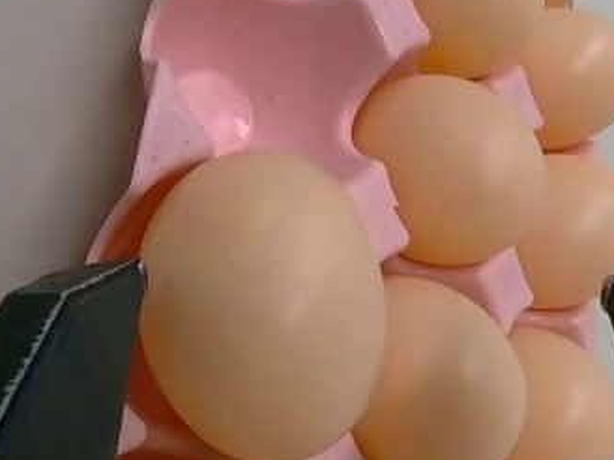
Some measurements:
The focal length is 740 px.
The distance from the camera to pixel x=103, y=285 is 8.3 cm.
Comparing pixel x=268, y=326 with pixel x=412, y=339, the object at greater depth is pixel x=412, y=339.
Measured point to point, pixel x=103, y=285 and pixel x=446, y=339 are 7.0 cm apart.
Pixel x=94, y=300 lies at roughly 7.9 cm from the camera.
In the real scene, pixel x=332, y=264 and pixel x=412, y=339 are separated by 3.1 cm, point to point.
